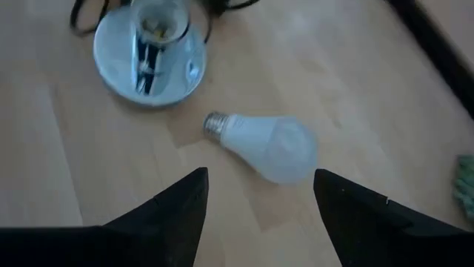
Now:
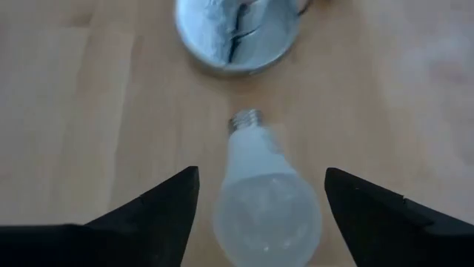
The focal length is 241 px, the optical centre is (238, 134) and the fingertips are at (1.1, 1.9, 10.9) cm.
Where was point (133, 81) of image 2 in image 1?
[66, 129]
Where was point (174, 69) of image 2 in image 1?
[105, 112]
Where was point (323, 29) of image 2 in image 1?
[225, 48]
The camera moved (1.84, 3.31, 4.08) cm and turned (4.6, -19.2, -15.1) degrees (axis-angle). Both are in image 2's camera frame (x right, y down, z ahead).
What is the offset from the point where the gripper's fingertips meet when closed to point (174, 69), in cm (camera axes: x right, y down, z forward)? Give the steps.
Same point in image 1: (105, 112)
Lens distortion: small
With the camera's turn undone = (105, 112) rotated by (-4.6, 19.2, 15.1) degrees = (203, 113)
Parallax in y = 113 − 69 = 44 px
Pixels from centre = 113 − 134 = -21 px
Depth = (focal length × move down − pixels from centre × move ahead) / parallax = (241 × 3.31 − (-21) × 4.08) / 44 = (797.71 − (-85.68)) / 44 = 883.39 / 44 = 20.1 cm
Right of the camera = (x − centre x) × depth / focal length = (174 − 238) × 20.1 / 241 = -5.3 cm
Down from the camera = (y − centre y) × depth / focal length = (69 − 134) × 20.1 / 241 = -5.4 cm
Offset = (right, down, depth) − fingertips = (-5.3, -5.4, 20.1) − (1.1, 1.9, 10.9) = (-6.4, -7.3, 9.2) cm
If I closed now, would that point be between the fingertips? no
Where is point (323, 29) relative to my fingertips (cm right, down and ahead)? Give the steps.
Same point in image 1: (225, 48)
Lens distortion: small
With the camera's turn undone = (225, 48) rotated by (-4.6, 19.2, 15.1) degrees = (328, 76)
Parallax in y = 76 − 29 = 47 px
Pixels from centre = 76 − 134 = -58 px
Depth = (focal length × move down − pixels from centre × move ahead) / parallax = (241 × 3.31 − (-58) × 4.08) / 47 = (797.71 − (-236.64)) / 47 = 1034.35 / 47 = 22.0 cm
Right of the camera ≈ 7.9 cm
Down from the camera ≈ -9.8 cm
Offset = (right, down, depth) − fingertips = (7.9, -9.8, 22.0) − (1.1, 1.9, 10.9) = (6.8, -11.7, 11.1) cm
If I closed now, would that point be between the fingertips? no
